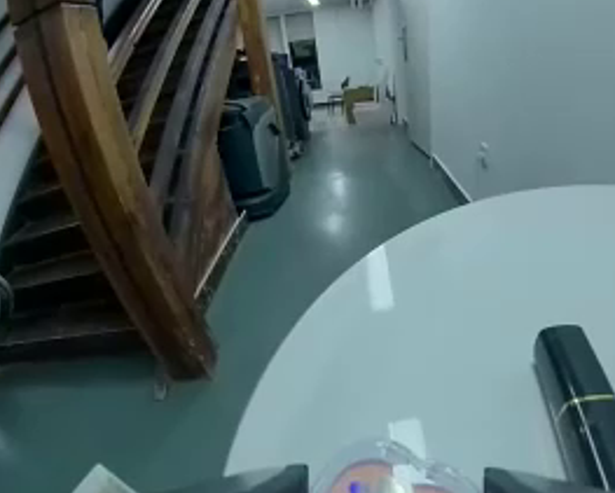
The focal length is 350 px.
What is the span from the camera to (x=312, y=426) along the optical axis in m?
0.127

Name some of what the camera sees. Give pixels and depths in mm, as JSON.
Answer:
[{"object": "wooden staircase", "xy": [120, 146], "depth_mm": 946}]

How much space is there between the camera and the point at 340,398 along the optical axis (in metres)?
0.136

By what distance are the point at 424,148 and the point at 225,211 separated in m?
2.005

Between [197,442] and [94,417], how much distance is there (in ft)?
1.621

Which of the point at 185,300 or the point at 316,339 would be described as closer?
the point at 316,339

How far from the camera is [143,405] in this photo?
1.198 m

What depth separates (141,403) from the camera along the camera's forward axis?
1211 millimetres

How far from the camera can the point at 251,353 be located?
51.97 inches

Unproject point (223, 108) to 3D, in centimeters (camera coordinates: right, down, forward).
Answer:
(-53.6, -85.0, 221.4)

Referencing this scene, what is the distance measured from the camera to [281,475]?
0.281ft

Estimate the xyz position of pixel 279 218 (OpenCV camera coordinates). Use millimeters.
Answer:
(-189, -189, 2432)

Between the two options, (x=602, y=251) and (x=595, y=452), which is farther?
(x=602, y=251)

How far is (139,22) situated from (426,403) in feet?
4.762

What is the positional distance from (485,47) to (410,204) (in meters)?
1.095

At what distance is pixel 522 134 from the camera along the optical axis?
111.6 centimetres

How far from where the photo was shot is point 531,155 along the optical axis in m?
1.058
